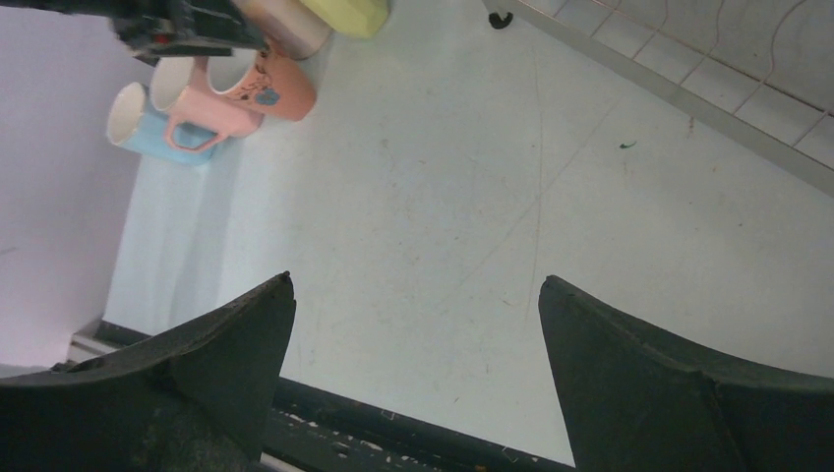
<question>how much further forward from the gripper tips to the mug at [259, 79]
Answer in cm.</question>
<answer>32.4 centimeters</answer>
<question>The mug at [259, 79] on the left side of the tool? Yes or no?</question>
<answer>yes</answer>
